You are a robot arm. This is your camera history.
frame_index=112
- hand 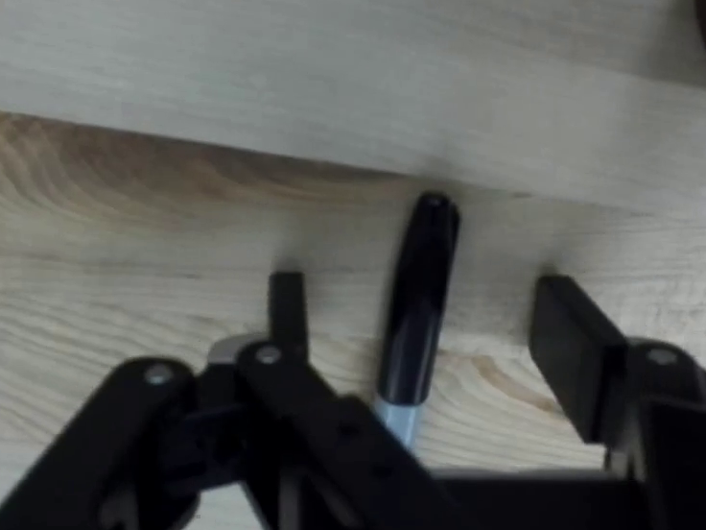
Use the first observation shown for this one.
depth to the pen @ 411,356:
16.6 centimeters
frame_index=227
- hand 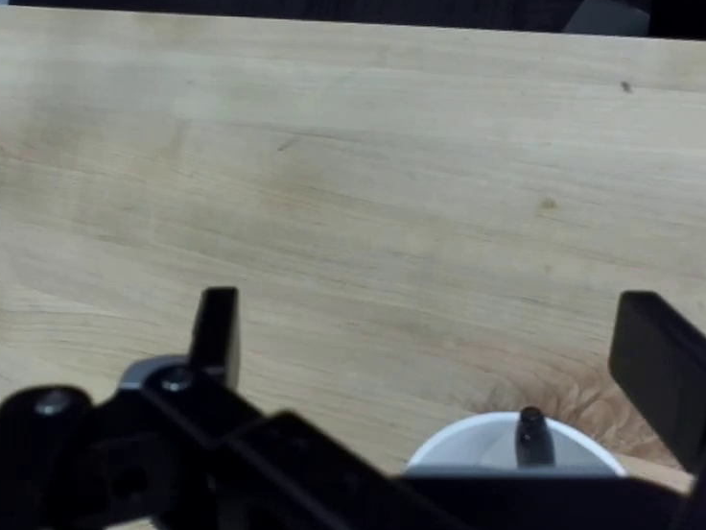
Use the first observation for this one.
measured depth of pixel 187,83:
14.4 centimeters
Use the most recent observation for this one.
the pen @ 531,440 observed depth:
24.9 centimeters
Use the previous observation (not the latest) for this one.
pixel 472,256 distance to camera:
16.7 centimeters
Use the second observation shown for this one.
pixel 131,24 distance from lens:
44.7 centimeters
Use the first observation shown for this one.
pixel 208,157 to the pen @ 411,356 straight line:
6.5 centimeters
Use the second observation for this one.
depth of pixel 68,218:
45.2 centimeters
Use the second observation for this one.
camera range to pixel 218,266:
41.1 centimeters
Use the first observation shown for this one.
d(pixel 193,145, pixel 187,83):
1.3 centimeters
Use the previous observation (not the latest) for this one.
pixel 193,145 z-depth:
14.9 centimeters
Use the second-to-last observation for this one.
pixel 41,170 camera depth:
14.7 centimeters
